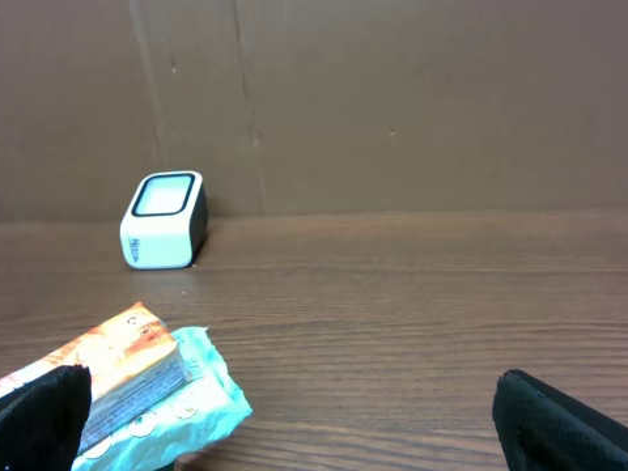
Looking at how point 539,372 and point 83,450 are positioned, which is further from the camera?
point 539,372

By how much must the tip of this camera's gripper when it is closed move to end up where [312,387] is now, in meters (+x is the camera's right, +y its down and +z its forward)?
(0.003, 0.085, 0.237)

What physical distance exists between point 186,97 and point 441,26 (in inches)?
13.53

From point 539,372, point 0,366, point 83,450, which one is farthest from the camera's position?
point 0,366

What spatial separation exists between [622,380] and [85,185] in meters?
0.72

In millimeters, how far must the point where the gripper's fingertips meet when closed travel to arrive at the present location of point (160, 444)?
120

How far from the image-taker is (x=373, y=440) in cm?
28.7

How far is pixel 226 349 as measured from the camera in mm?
379

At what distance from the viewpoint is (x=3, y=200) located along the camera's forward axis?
2.340 ft

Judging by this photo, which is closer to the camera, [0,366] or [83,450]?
[83,450]

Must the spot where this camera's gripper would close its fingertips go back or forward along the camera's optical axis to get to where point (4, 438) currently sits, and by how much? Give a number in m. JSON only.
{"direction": "back", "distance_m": 0.028}

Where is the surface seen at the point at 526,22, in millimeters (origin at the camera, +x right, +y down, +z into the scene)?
(244, -244, 495)

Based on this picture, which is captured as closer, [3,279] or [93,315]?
[93,315]

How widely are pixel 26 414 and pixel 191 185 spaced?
19.70 inches

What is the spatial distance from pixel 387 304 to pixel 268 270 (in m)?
0.15

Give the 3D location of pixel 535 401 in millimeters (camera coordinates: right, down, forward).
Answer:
(42, 31, 81)

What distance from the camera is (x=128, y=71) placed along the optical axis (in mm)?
581

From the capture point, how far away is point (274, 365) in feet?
1.17

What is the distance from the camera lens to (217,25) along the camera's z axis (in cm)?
53.9

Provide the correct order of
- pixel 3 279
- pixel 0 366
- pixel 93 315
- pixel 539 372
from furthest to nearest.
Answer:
1. pixel 3 279
2. pixel 93 315
3. pixel 0 366
4. pixel 539 372

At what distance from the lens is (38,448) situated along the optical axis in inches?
3.02

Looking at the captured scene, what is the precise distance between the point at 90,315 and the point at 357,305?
11.12 inches

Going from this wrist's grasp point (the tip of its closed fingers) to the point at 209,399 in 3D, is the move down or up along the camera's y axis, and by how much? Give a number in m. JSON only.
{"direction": "down", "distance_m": 0.041}

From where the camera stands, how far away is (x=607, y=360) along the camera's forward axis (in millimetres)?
336

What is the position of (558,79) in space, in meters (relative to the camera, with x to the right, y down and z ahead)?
(0.291, -0.187, 0.517)

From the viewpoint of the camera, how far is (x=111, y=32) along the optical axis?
56.1 centimetres

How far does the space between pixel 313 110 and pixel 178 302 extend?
0.30 meters
